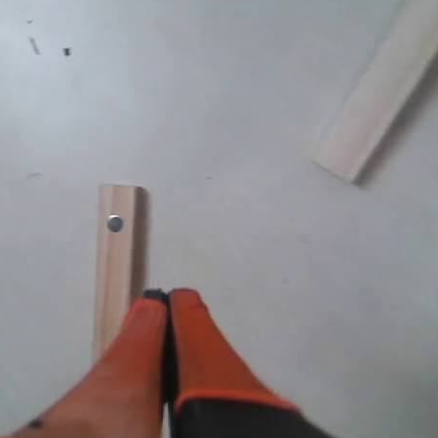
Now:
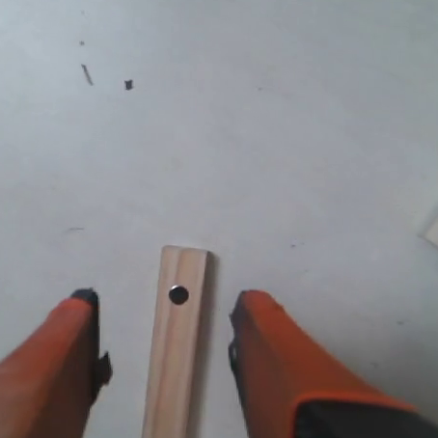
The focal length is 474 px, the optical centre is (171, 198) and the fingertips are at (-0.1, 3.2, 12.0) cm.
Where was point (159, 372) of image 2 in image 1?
[102, 291]
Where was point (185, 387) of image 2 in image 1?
[123, 302]
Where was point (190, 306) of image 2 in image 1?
[125, 233]
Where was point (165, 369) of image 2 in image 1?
[108, 289]
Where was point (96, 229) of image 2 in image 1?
[49, 172]
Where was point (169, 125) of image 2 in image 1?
[101, 83]
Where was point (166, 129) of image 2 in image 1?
[99, 86]
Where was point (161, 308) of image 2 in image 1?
[102, 237]
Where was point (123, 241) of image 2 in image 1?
[69, 182]
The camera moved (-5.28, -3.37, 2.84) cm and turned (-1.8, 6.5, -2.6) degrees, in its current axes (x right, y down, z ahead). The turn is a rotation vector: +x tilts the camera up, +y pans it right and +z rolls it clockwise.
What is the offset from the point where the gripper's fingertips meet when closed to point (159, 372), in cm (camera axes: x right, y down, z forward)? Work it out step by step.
Match in image 1: (102, 291)
Lens distortion: small
Without the rotation = (102, 291) rotated by (1.8, -6.5, 2.6) degrees = (43, 273)
Shift in x = 43 − 159 = -116 px
Pixels from centre = 43 − 171 = -128 px
Depth = (focal length × move right − pixels from centre × move ahead) ÷ shift = (474 × (-5.28) − (-128) × 2.84) ÷ (-116) = (-2502.72 − (-363.52)) ÷ (-116) = -2139.2 ÷ (-116) = 18.4 cm
Right of the camera = (x − centre x) × depth ÷ focal length = (159 − 171) × 18.4 ÷ 474 = -0.5 cm
Down from the camera = (y − centre y) × depth ÷ focal length = (372 − 198) × 18.4 ÷ 474 = 6.8 cm
Offset = (right, down, depth) − fingertips = (-0.5, 6.8, 18.4) − (-0.1, 3.2, 12.0) = (-0.4, 3.6, 6.4) cm
Would closing now pinch that exact spot? no
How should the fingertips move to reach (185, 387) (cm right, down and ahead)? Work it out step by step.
Match in image 1: (123, 302)
Lens distortion: small
Without the rotation = (123, 302) rotated by (1.8, -6.5, 2.6) degrees = (64, 285)
Shift in x = 64 − 185 = -121 px
Pixels from centre = 64 − 171 = -107 px
Depth = (focal length × move right − pixels from centre × move ahead) ÷ shift = (474 × (-5.28) − (-107) × 2.84) ÷ (-121) = (-2502.72 − (-303.88)) ÷ (-121) = -2198.84 ÷ (-121) = 18.2 cm
Right of the camera = (x − centre x) × depth ÷ focal length = (185 − 171) × 18.2 ÷ 474 = 0.5 cm
Down from the camera = (y − centre y) × depth ÷ focal length = (387 − 198) × 18.2 ÷ 474 = 7.3 cm
Offset = (right, down, depth) − fingertips = (0.5, 7.3, 18.2) − (-0.1, 3.2, 12.0) = (0.6, 4.1, 6.2) cm
Would closing now pinch that exact spot? no
